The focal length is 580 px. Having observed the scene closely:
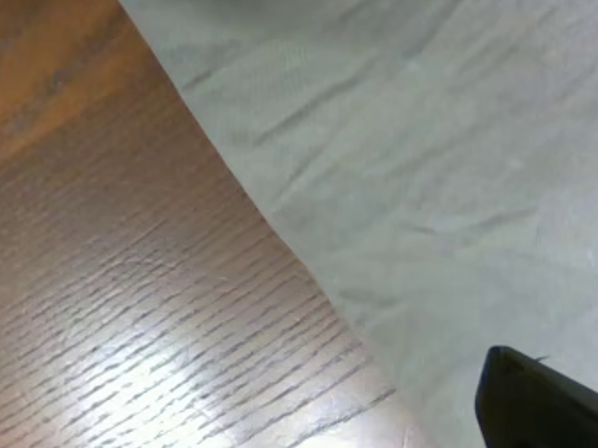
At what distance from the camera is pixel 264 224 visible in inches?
8.54

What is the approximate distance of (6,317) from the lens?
206 millimetres

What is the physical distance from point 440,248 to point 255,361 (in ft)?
0.268

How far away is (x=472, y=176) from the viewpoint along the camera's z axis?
0.717ft

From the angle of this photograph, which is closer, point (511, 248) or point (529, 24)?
point (529, 24)

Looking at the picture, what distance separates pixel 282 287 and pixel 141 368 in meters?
0.063

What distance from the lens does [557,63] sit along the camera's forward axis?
0.208m

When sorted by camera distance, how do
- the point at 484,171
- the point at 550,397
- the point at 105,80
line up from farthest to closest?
1. the point at 484,171
2. the point at 105,80
3. the point at 550,397

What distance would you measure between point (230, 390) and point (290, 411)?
0.026 m

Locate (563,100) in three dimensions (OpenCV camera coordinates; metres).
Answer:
(0.088, -0.043, 0.214)

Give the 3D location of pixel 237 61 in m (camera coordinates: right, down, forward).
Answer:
(-0.021, -0.056, 0.196)

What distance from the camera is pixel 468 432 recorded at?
0.250 metres

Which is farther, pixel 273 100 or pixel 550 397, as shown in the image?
pixel 273 100

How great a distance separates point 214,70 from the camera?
0.197m

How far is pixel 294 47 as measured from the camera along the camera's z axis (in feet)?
0.644

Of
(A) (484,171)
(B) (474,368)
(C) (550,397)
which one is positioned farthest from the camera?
(B) (474,368)

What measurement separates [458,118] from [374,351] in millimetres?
93

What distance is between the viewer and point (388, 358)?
23.8cm

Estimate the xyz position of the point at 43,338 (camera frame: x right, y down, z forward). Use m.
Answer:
(-0.098, 0.045, 0.211)

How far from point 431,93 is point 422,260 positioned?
61 millimetres

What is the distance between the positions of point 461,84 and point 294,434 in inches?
5.81

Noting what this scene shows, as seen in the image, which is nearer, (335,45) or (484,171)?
(335,45)

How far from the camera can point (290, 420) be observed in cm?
23.9
